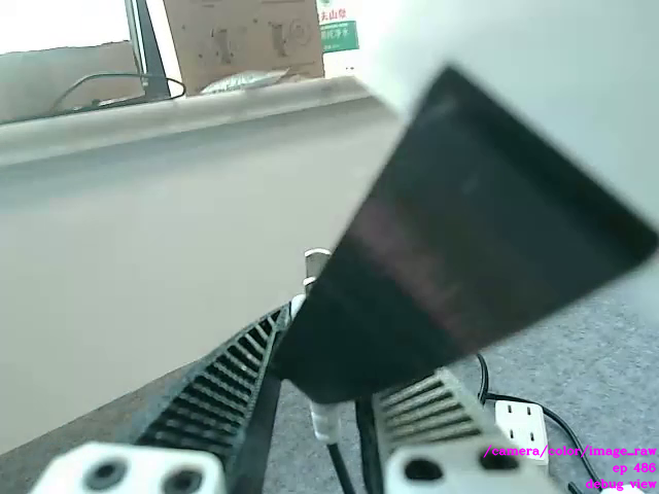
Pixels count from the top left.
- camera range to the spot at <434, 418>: 8.6 cm
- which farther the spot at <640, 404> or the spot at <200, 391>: the spot at <640, 404>
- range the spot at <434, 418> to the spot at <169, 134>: 38.3 cm
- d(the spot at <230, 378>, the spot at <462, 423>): 4.6 cm
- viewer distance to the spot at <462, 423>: 8.4 cm
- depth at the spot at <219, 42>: 45.4 cm
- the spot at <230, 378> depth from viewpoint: 9.6 cm
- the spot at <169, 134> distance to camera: 40.9 cm
